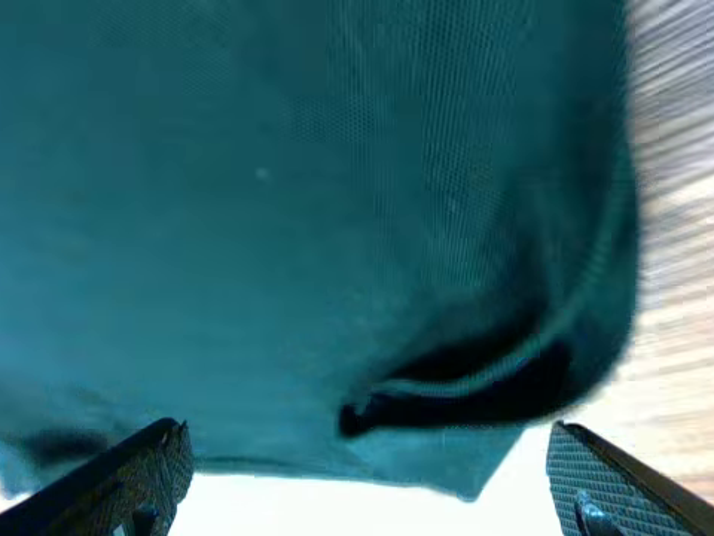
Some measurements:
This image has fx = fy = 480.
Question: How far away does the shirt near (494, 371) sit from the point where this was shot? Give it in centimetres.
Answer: 14.6 cm.

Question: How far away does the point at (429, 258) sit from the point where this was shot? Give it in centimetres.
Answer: 12.4 cm.

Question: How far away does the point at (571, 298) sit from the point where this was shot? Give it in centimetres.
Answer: 11.9 cm.

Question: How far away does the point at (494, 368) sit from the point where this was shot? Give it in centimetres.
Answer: 14.6 cm.

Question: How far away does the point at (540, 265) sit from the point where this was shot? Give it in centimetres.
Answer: 11.5 cm.

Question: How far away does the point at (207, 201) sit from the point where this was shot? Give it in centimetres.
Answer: 12.9 cm.

